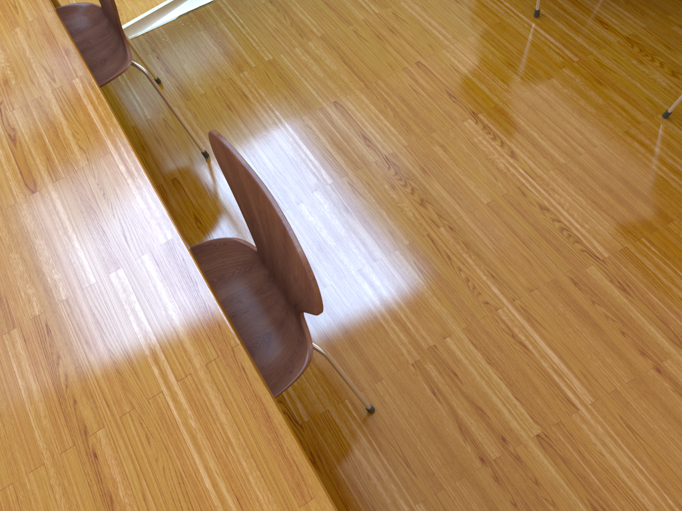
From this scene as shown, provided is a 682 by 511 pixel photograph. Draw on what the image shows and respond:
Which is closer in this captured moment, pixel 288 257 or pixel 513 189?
pixel 288 257

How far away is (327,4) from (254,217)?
139 centimetres

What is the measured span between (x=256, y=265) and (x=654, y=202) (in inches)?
43.6

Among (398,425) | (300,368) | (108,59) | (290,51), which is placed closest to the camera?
(300,368)

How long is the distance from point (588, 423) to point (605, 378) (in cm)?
12

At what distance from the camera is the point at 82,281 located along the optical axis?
1.00 metres

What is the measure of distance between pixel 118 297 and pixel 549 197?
119 cm

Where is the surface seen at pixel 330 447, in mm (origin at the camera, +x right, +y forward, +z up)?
(-26, 1410, -459)

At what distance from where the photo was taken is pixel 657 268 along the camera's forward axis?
4.97ft

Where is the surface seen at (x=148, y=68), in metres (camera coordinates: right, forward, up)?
(-0.65, 2.00, 0.63)

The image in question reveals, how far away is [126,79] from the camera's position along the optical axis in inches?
83.3

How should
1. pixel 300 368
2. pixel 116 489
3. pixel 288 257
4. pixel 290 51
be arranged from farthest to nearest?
1. pixel 290 51
2. pixel 300 368
3. pixel 288 257
4. pixel 116 489

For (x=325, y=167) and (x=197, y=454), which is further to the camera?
(x=325, y=167)

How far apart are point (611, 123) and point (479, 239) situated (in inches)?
22.0

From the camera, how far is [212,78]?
2059 mm

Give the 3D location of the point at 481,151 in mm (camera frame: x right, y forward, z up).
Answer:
(420, 1763, 311)

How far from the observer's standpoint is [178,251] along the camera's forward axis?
3.31ft

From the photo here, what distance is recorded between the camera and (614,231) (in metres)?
1.58

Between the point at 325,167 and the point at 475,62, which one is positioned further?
the point at 475,62

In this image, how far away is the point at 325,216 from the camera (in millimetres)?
1725

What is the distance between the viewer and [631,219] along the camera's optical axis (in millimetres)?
1592

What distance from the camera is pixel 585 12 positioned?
198 cm

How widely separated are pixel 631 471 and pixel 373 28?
158cm
